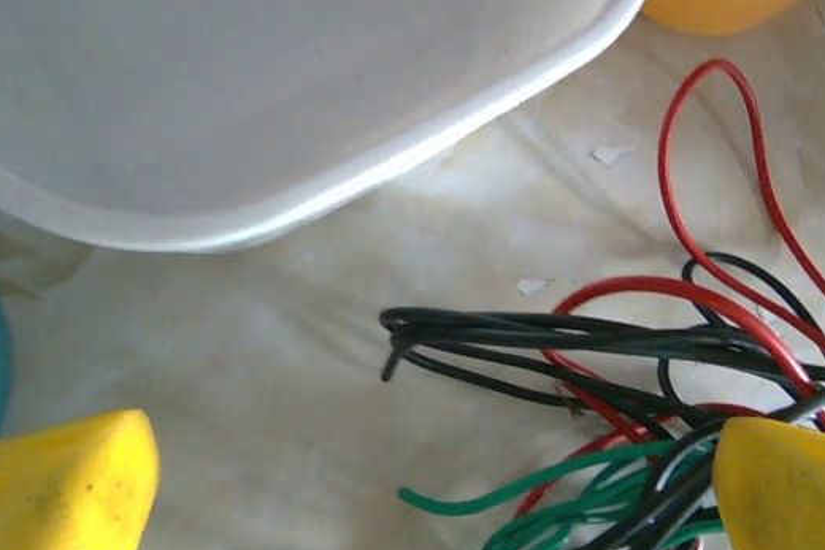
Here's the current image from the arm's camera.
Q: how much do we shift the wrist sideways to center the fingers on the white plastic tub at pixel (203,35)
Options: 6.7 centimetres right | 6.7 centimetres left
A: 6.7 centimetres left
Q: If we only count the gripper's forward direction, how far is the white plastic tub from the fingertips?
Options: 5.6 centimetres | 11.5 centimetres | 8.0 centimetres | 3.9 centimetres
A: 11.5 centimetres
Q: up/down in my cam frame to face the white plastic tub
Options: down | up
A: up
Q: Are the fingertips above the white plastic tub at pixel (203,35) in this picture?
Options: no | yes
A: no
